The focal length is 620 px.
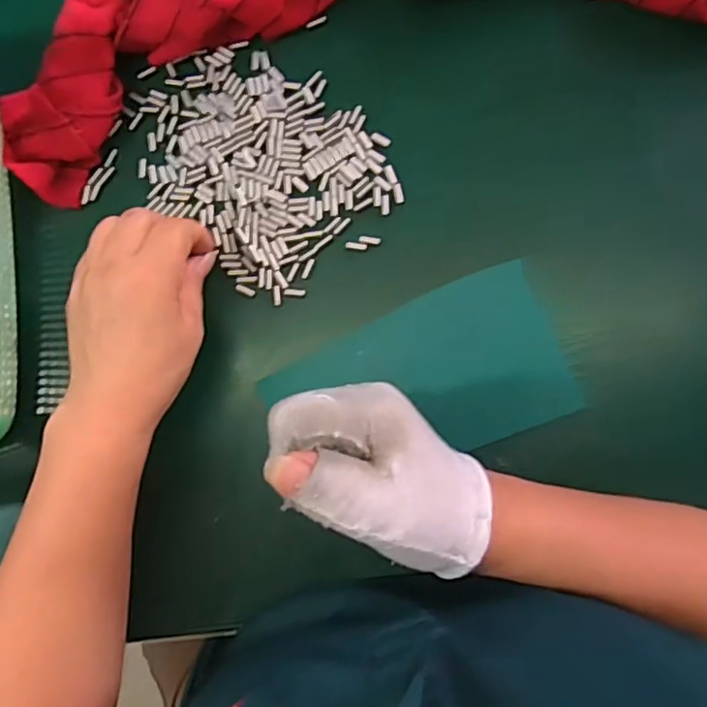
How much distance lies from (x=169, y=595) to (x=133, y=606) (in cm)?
2.2

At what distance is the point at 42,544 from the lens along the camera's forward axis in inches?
13.12

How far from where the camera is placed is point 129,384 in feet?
1.103

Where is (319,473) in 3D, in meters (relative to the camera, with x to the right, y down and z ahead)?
(-0.013, 0.046, 0.243)

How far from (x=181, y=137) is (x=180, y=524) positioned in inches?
10.09

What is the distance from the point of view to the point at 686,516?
1.075ft

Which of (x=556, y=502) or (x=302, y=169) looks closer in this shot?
(x=556, y=502)

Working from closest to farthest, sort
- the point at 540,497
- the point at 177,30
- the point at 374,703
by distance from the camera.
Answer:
the point at 374,703
the point at 540,497
the point at 177,30

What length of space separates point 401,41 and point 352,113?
62 mm

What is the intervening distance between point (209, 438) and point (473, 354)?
0.177m

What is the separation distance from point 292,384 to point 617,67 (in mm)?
298

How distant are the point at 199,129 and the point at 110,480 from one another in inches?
9.23

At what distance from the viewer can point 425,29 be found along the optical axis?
1.331 feet

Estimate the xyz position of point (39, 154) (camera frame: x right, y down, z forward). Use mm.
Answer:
(-210, -134, 404)

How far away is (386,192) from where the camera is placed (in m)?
0.397

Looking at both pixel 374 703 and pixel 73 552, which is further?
pixel 73 552

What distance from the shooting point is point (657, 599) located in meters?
0.298

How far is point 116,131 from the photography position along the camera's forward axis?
0.416 metres

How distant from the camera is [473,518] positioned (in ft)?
0.926

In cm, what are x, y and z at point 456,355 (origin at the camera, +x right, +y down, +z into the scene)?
(6.5, 0.1, 39.2)

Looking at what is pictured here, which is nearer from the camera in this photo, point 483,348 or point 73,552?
point 73,552

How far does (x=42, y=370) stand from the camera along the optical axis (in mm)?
429

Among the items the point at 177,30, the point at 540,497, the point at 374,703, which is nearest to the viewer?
the point at 374,703
